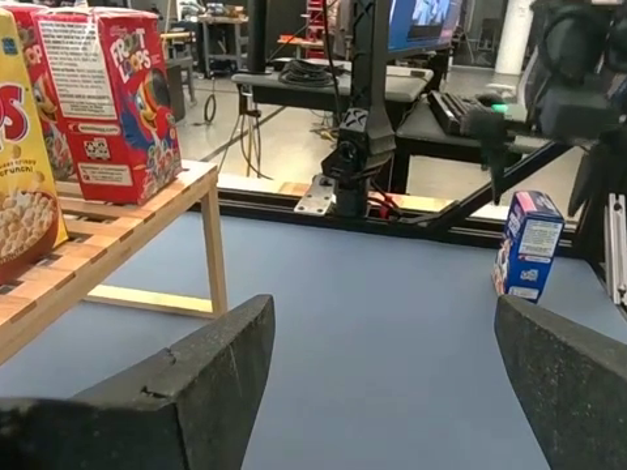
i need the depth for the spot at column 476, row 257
591 mm.
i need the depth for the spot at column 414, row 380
390 mm.
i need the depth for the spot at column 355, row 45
547 mm.
